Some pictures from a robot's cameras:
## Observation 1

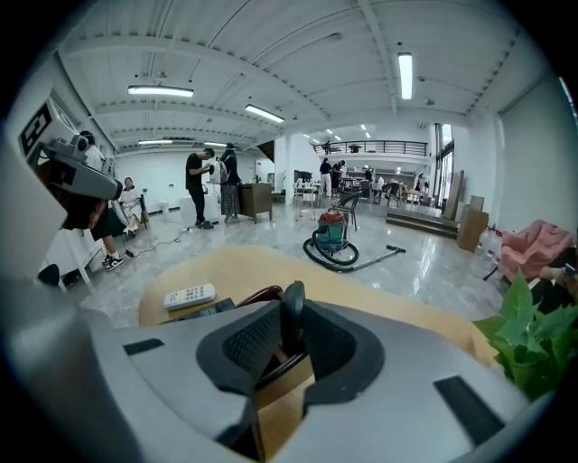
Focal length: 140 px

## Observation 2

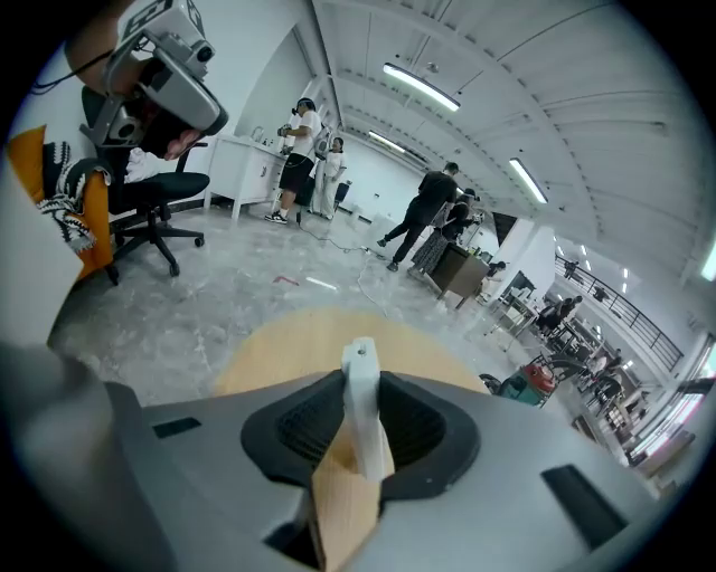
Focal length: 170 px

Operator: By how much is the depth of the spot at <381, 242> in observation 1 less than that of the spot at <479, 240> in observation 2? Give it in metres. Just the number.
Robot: 3.11
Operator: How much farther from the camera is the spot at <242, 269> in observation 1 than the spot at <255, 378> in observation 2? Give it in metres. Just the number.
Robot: 0.27
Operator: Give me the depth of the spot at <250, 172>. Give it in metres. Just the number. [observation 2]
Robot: 1.32
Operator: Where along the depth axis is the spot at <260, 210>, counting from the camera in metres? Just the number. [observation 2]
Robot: 2.06
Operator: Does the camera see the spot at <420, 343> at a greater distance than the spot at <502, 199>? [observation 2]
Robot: no
